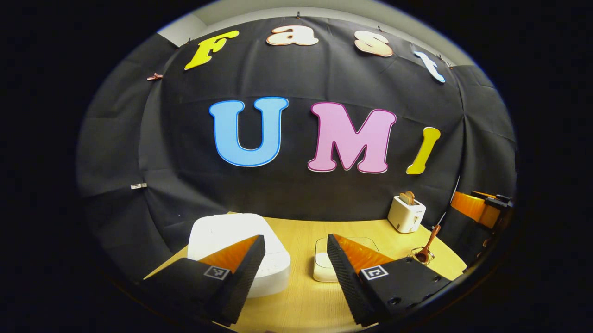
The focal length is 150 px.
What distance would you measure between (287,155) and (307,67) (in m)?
0.421

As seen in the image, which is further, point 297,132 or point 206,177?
point 206,177

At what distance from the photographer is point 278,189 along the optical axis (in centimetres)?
65.1

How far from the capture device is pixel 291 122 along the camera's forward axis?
0.530m

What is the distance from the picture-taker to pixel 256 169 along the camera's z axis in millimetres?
613

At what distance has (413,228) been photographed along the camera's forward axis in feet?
1.726

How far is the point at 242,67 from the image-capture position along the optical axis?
45.0 centimetres

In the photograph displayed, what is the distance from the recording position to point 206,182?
651 mm

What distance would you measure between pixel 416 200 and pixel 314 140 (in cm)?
70.8

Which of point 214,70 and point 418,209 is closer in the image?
point 214,70

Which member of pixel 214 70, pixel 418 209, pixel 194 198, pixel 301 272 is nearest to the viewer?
pixel 301 272

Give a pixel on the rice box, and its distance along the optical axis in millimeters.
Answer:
(322, 270), 305 millimeters

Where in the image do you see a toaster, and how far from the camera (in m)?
(406, 213), 0.533 m

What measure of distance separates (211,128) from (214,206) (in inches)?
19.70

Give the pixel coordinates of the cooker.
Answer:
(231, 233)

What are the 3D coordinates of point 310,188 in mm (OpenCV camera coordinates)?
(63, 85, 641)

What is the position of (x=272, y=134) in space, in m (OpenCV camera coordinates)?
(-0.091, -0.159, 0.550)

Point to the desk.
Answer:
(301, 305)

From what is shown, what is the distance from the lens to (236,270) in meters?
0.072

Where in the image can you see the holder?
(417, 255)

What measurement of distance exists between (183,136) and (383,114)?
0.901 m

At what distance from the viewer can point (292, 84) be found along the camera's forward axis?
1.562 feet
